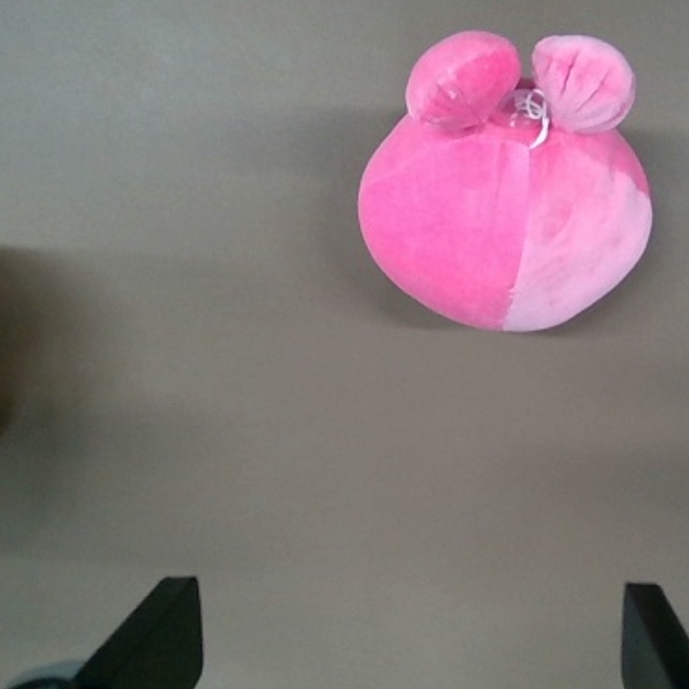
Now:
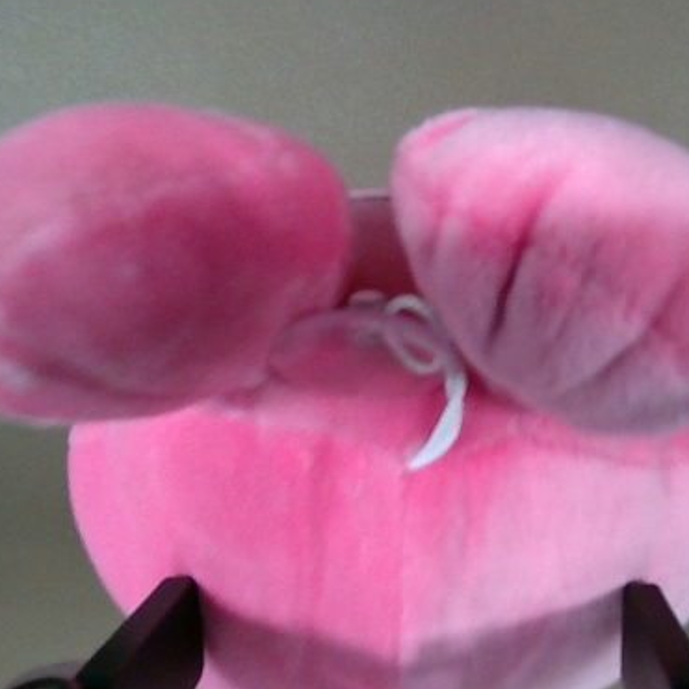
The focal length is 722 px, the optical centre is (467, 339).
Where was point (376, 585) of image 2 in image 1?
[515, 194]
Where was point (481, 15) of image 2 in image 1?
[531, 3]
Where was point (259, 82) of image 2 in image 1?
[421, 35]
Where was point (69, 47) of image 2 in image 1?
[326, 17]
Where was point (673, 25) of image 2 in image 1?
[624, 9]
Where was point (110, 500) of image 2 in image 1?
[408, 185]
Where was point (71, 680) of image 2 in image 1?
on the gripper
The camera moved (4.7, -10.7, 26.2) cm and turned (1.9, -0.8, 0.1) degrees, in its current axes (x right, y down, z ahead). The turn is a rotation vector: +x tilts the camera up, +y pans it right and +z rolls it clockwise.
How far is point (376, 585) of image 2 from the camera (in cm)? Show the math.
Same point in image 1: (515, 194)
Lens distortion: small
With the camera's turn undone = (515, 194) rotated by (-1.9, 0.8, -0.1) degrees = (525, 219)
Shift in y = 219 - 585 = -366 px
Pixels from centre = 219 - 339 = -120 px
Depth = (focal length * move down - pixels from centre * move ahead) / shift = (722 * (-10.7) - (-120) * 26.2) / (-366) = (-7725.4 - (-3144)) / (-366) = -4581.4 / (-366) = 12.5 cm
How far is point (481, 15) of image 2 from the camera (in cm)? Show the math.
Same point in image 1: (531, 3)
Lens distortion: small
With the camera's turn undone = (531, 3) rotated by (-1.9, 0.8, -0.1) degrees = (540, 31)
Shift in x = 540 - 481 = 59 px
Pixels from centre = 540 - 467 = 73 px
Depth = (focal length * move right - pixels from centre * move ahead) / shift = (722 * 4.7 - 73 * 26.2) / 59 = (3393.4 - 1912.6) / 59 = 1480.8 / 59 = 25.1 cm
